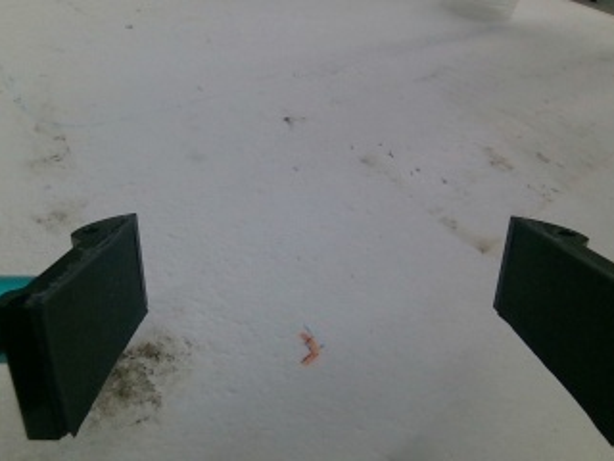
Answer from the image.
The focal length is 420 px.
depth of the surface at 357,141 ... 231 millimetres
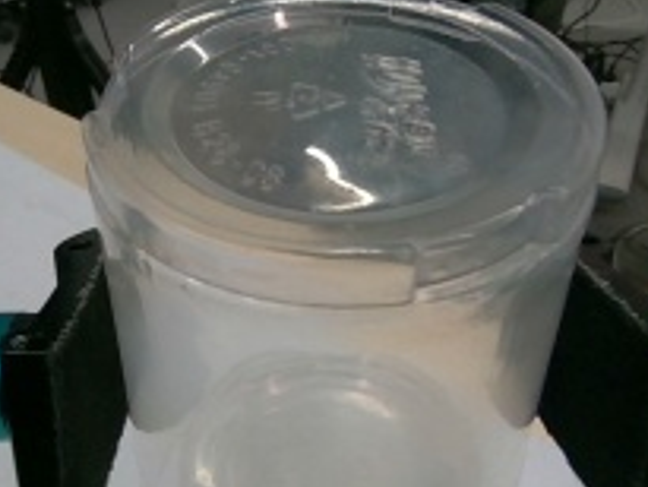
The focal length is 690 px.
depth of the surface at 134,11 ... 2214 millimetres
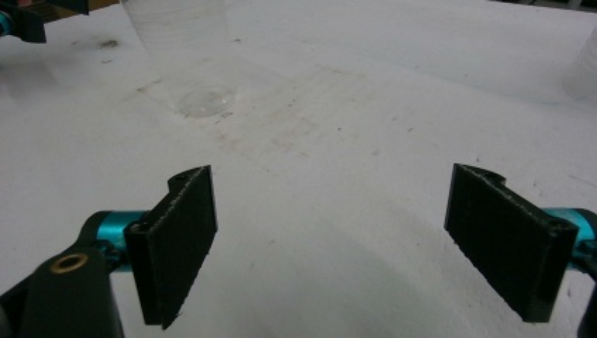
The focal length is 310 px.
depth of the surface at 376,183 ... 162 millimetres
